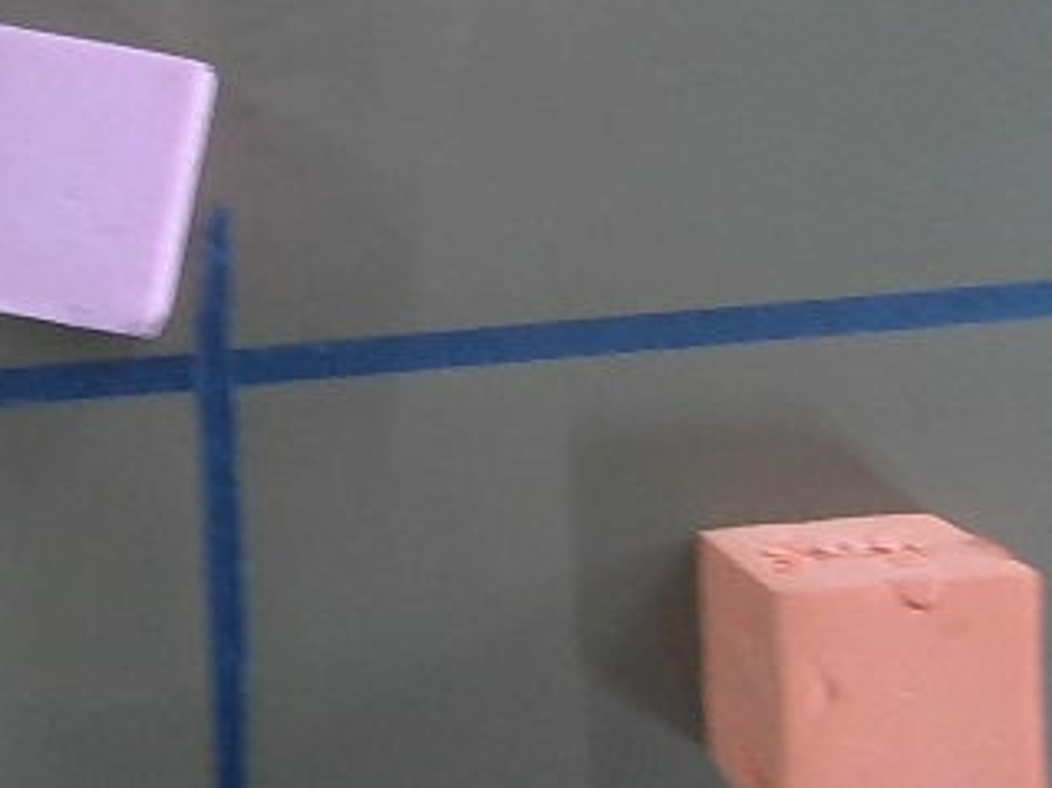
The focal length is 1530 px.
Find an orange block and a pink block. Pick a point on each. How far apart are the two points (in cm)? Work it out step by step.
Orange block: pixel (872, 644), depth ≈ 34.3 cm
Pink block: pixel (37, 173), depth ≈ 32.1 cm
Difference in the image plane ≈ 21.0 cm
Depth difference = 34.3 − 32.1 = 2.2 cm
Total distance = √(difference in the image plane² + depth difference²) = √(21.0² + 2.2²) = 21.1 cm
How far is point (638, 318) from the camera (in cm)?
39.6
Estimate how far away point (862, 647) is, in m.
0.343
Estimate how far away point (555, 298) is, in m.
0.393
